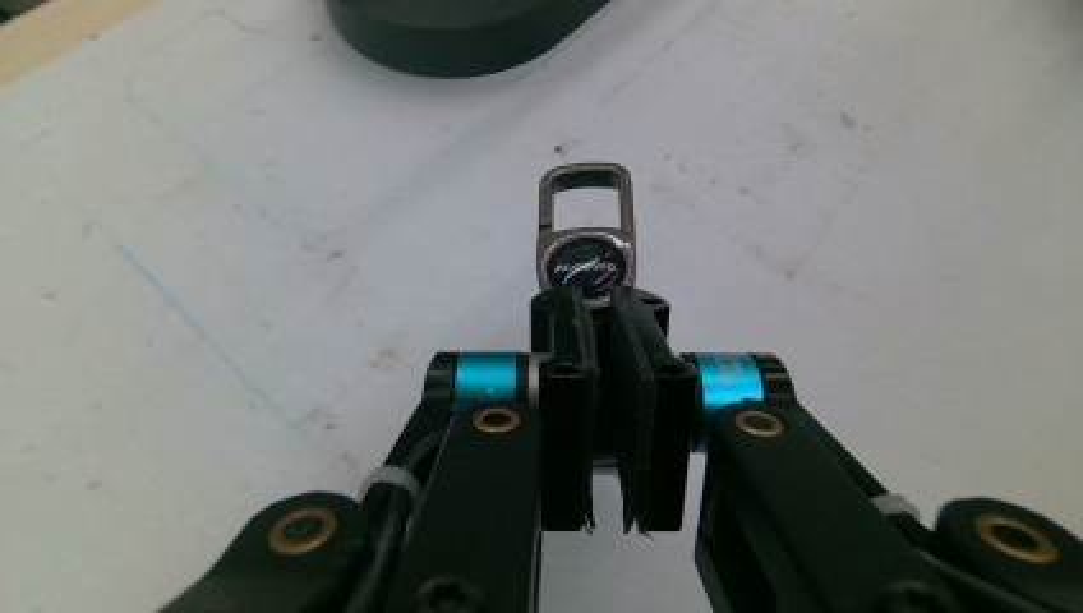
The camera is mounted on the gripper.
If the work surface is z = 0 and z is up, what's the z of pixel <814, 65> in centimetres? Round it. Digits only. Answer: 0
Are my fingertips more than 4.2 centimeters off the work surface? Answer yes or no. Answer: Yes.
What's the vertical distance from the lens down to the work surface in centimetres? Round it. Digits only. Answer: 21
